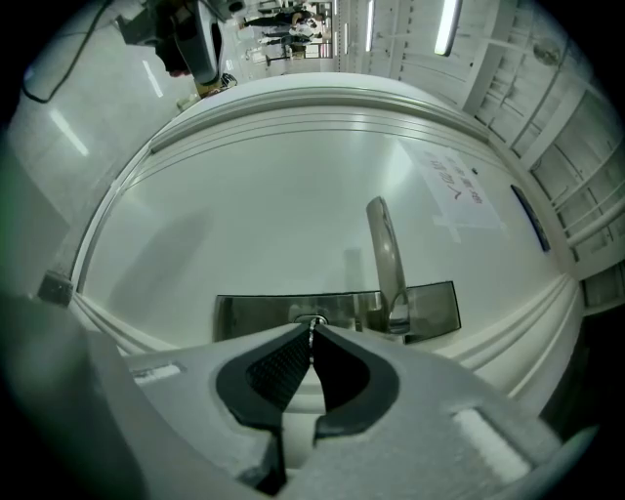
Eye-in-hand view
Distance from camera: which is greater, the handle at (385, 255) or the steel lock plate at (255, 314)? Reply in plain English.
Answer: The steel lock plate is deeper.
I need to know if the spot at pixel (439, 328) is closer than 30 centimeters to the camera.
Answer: Yes.
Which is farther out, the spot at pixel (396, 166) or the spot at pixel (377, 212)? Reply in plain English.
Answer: the spot at pixel (396, 166)
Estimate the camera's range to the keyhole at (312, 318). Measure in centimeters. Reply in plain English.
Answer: The keyhole at (312, 318) sits about 15.3 centimeters away.
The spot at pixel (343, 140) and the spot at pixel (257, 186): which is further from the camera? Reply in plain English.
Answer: The spot at pixel (343, 140) is the more distant one.
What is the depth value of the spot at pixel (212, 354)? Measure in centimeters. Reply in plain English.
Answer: It's roughly 4.8 centimeters from the lens.
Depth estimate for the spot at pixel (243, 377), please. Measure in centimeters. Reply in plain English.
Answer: About 4.1 centimeters.
